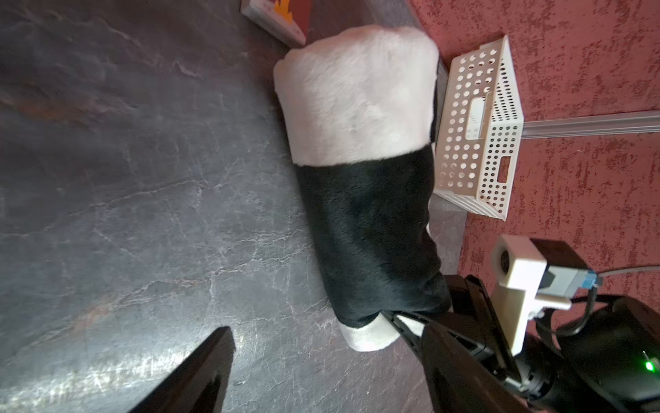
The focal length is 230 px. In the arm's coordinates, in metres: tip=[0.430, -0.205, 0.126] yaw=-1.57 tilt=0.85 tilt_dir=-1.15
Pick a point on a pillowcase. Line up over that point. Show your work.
Pillowcase: pixel (364, 178)
Spot straight below the gripper: (220, 260)
Offset right in the picture ~ 0.075 m
Offset up in the picture ~ 0.056 m
Picture right, in the arm's axes = (cos(yaw), sin(yaw)) = (cos(-1.57), sin(-1.57)) = (0.001, -1.000)
Picture up, in the arm's axes = (-sin(yaw), cos(yaw)) = (1.000, 0.001)
Move = offset right * picture right + offset up * picture up = 0.075 * (0.001, -1.000) + 0.056 * (1.000, 0.001) = (0.056, -0.075) m
Target = tip + move = (0.430, -0.205) + (0.056, -0.075) = (0.486, -0.280) m
Distance to move = sqrt(0.056**2 + (-0.075)**2) = 0.094 m
Lined up to begin with (within 0.02 m)? 0.094 >= 0.02, so no
